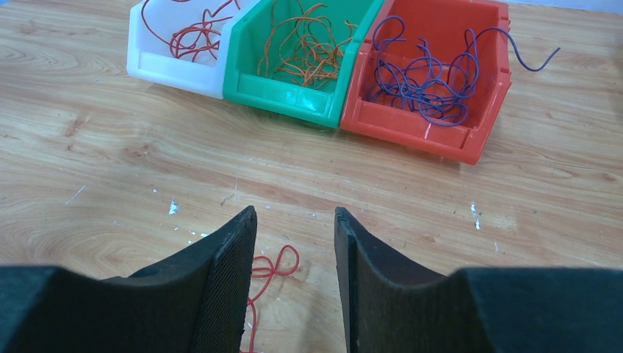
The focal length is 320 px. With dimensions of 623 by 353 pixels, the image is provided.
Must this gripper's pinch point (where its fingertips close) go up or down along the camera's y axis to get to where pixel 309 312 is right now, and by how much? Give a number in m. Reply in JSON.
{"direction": "down", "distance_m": 0.075}

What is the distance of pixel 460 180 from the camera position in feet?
0.923

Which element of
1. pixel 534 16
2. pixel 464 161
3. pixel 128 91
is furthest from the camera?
pixel 534 16

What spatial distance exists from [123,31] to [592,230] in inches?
23.20

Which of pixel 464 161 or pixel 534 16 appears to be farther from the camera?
pixel 534 16

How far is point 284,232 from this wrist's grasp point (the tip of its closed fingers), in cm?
10.9

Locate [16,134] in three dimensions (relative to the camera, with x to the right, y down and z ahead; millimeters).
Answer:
(-307, -42, 329)

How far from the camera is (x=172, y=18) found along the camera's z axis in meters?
0.366

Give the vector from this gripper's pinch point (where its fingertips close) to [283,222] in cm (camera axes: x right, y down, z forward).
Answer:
(-1.5, 2.0, 11.0)

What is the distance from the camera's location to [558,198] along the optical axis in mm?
268

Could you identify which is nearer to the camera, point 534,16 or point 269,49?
point 269,49

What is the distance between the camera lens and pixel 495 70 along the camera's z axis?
25.4 centimetres

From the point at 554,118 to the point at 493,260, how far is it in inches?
7.58

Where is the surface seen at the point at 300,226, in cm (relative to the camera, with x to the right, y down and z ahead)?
(-0.6, 4.2, 25.7)

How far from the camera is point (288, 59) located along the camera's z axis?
374 millimetres

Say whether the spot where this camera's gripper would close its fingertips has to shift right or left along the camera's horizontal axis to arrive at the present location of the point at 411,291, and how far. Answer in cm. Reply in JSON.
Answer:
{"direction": "right", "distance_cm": 2.0}

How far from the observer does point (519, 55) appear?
37.4 centimetres

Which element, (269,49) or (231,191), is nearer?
(231,191)

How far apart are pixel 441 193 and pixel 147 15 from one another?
347mm

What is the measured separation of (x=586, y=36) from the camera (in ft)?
1.375

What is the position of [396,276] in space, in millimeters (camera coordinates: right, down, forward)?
(20, 23, 72)

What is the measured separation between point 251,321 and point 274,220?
0.078 meters

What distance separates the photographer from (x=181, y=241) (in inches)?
9.87

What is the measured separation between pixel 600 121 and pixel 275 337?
380mm

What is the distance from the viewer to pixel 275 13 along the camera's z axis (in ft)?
1.114

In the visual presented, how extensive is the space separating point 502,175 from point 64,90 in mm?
485

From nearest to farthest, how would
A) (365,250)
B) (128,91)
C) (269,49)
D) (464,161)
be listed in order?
(365,250) → (464,161) → (269,49) → (128,91)
